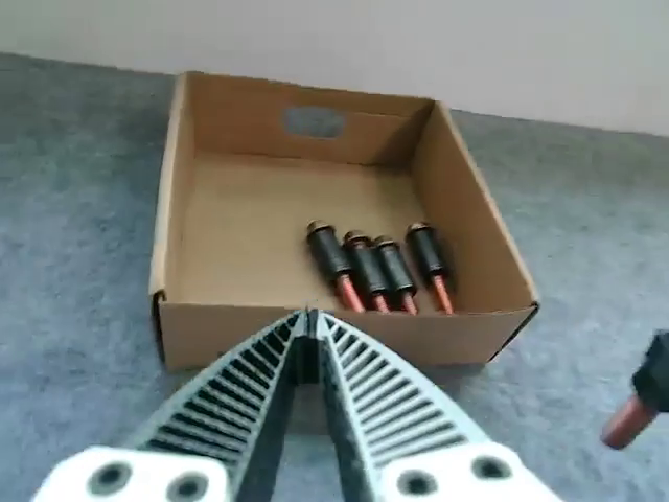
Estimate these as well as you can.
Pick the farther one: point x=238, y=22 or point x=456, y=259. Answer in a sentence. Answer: Point x=238, y=22 is further.
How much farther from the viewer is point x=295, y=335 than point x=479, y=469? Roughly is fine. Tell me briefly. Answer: 40mm behind.
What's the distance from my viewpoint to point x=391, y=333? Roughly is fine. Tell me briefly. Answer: Around 234mm.
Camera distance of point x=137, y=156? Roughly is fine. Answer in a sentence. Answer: It's 306mm away.
